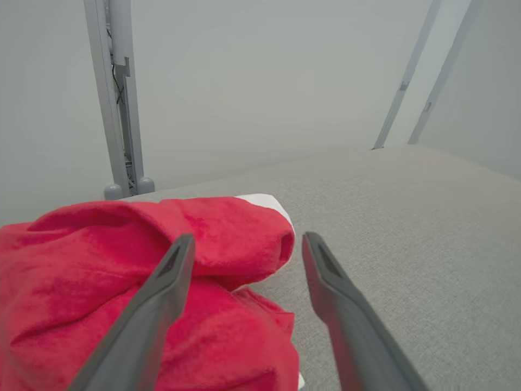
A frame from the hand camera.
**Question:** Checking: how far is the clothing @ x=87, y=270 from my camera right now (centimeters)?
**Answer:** 10.3 centimeters

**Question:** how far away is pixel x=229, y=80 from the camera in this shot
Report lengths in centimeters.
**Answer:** 67.5 centimeters

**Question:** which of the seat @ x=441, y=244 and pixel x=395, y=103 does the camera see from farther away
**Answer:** pixel x=395, y=103

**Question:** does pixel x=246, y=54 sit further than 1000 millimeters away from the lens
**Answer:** no

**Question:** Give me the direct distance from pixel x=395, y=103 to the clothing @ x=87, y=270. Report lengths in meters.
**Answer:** 1.291 meters

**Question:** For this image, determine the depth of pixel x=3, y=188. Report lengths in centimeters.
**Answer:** 47.2 centimeters

